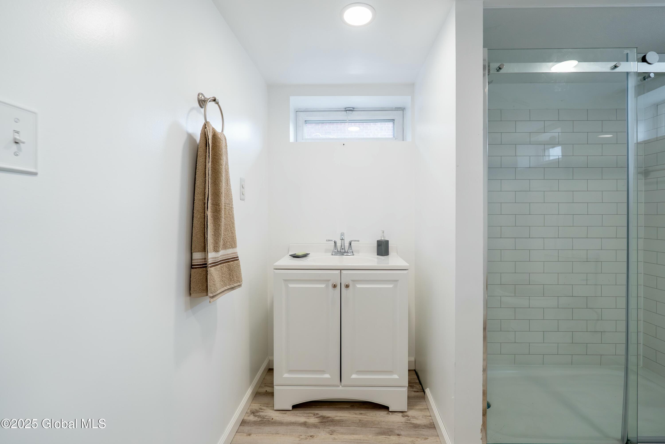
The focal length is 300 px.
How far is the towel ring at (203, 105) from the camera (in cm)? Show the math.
Endpoints: (198, 92), (223, 132)
Real span: about 18.1 cm
Span in the image = sqrt((223 - 198)^2 + (132 - 92)^2) = 47 px
Depth = focal length * real span / span in the image = 300 * 18.1 / 47 = 115.5 cm
